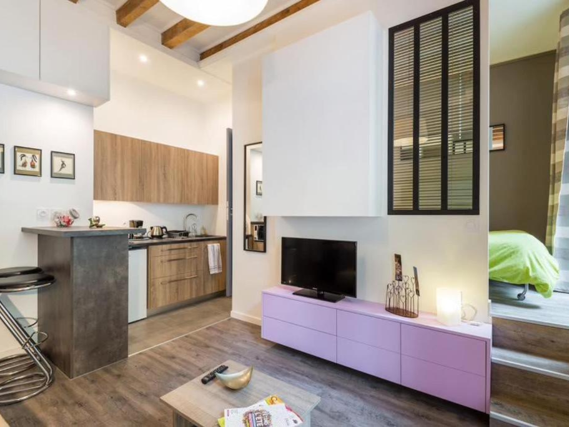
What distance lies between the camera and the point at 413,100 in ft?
7.98

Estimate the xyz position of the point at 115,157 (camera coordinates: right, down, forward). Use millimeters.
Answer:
(-2158, -710, 3694)

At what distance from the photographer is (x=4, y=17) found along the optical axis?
241cm

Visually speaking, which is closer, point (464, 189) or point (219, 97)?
point (464, 189)

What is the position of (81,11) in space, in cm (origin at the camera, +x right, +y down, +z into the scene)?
(-200, -199, 285)

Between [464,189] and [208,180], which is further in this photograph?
[208,180]

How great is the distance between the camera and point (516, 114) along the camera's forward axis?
3.73 meters

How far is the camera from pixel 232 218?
3822 mm

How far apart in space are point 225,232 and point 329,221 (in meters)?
2.44

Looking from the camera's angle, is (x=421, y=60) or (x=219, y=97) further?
(x=219, y=97)

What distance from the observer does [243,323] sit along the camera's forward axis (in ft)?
11.5

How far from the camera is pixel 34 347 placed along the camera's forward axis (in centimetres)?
227

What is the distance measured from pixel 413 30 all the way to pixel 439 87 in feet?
1.85

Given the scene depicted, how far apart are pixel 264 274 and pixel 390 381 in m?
1.73

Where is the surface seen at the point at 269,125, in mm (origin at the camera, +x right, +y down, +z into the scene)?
(-152, -898, 2932)

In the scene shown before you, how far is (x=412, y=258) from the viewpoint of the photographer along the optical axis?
2419 mm

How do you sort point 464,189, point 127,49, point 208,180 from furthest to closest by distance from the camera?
point 208,180 > point 127,49 > point 464,189

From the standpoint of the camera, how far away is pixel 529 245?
2.40m

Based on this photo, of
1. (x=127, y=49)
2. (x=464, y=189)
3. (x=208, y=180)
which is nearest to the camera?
(x=464, y=189)

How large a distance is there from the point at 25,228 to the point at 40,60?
1508 millimetres

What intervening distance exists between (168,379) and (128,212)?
8.68ft

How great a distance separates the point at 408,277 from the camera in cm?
243

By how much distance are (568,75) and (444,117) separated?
1720 millimetres
